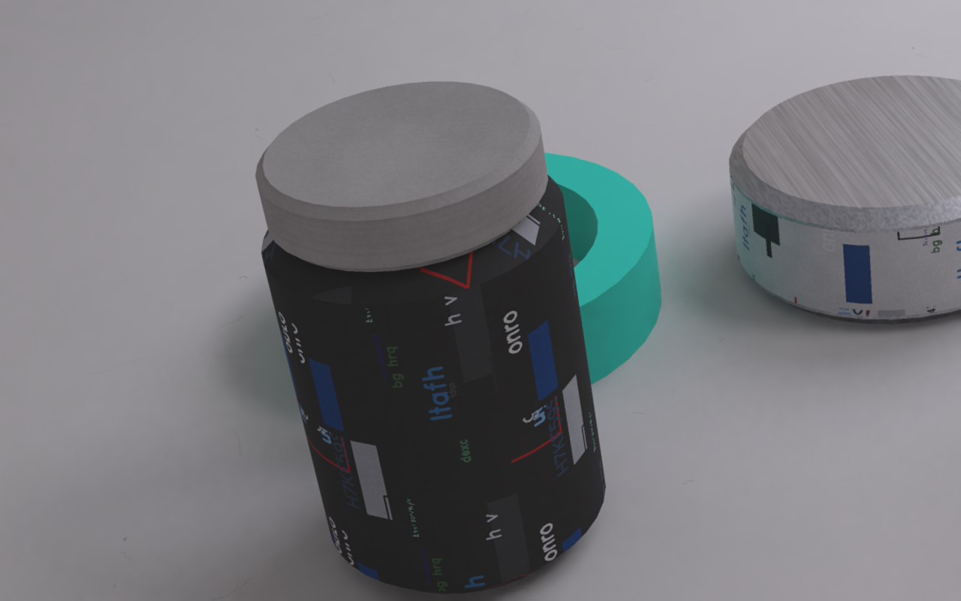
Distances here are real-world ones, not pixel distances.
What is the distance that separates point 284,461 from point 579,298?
0.086 meters

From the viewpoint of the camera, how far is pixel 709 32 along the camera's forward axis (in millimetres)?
656

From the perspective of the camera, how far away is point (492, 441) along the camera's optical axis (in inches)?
15.23

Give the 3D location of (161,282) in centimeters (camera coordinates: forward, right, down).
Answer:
(56.0, -9.8, -0.6)

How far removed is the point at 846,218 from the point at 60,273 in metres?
0.251

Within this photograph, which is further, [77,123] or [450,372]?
[77,123]

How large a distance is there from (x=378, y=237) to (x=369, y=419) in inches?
1.72

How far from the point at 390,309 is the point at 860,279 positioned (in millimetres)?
154

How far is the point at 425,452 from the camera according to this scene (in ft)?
1.266

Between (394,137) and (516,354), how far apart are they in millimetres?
52

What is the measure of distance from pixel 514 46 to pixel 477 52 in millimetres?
14

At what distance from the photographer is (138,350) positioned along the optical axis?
527mm

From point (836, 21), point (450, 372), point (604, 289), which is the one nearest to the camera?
point (450, 372)

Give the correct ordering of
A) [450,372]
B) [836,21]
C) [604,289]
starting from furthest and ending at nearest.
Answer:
[836,21]
[604,289]
[450,372]

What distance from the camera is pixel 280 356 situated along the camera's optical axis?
51.2 cm

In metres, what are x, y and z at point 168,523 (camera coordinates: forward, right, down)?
(0.453, -0.077, 0.055)

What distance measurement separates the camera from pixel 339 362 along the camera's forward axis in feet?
1.246

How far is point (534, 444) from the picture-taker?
39.3cm

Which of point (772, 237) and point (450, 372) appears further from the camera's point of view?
point (772, 237)

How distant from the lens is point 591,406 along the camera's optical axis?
0.413m

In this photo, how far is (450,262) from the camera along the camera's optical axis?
0.369 metres

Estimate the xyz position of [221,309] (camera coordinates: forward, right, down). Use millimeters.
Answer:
(540, -76, 3)
